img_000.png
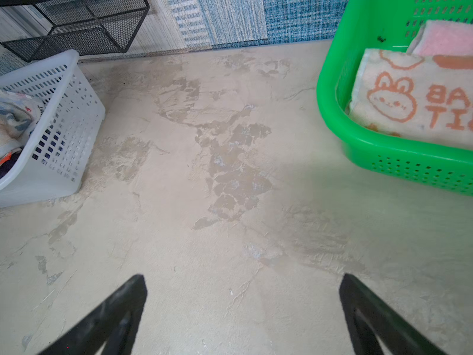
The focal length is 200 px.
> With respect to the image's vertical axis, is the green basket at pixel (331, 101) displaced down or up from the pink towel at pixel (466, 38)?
Down.
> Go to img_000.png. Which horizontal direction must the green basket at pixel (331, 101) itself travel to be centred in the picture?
Left.
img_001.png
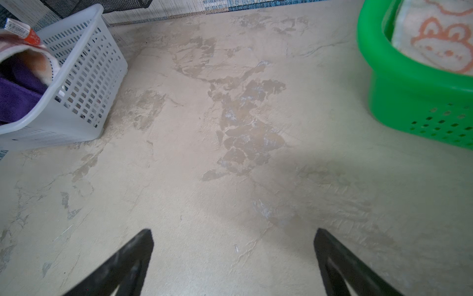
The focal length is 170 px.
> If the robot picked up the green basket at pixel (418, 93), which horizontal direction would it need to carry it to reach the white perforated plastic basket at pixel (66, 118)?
Left.
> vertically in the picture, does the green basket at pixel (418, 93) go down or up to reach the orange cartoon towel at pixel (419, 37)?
Up.
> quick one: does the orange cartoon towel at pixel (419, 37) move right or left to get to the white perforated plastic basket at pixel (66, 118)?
Left.
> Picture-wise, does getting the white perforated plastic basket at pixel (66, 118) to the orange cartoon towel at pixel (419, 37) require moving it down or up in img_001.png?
Up.
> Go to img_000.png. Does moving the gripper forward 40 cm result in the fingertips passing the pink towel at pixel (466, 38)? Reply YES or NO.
YES.
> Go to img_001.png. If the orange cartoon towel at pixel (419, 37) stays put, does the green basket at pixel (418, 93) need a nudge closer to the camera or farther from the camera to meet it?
Farther.
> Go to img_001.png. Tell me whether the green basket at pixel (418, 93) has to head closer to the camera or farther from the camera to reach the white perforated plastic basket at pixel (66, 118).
Farther.
